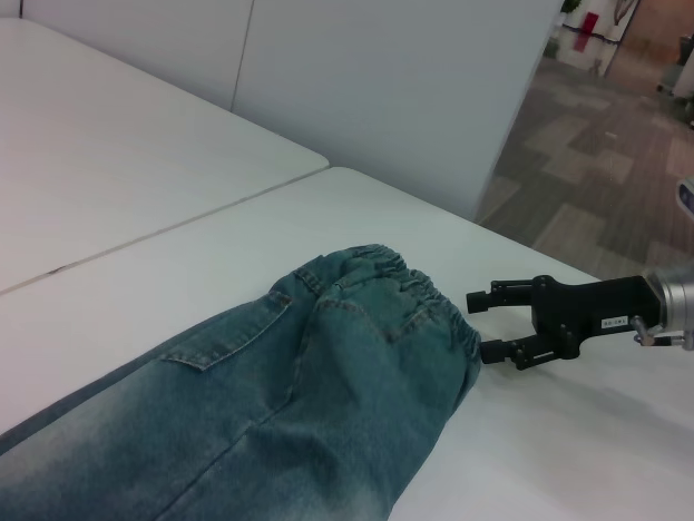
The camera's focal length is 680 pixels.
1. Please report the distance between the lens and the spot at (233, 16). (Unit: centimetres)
approximately 97.0 centimetres
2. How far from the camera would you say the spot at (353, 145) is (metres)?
approximately 0.956 metres
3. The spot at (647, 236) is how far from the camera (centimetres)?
approximately 291.0 centimetres
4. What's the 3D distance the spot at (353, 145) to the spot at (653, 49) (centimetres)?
approximately 522.6 centimetres
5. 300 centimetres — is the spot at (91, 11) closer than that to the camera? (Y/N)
Y
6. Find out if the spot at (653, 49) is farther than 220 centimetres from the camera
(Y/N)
Y
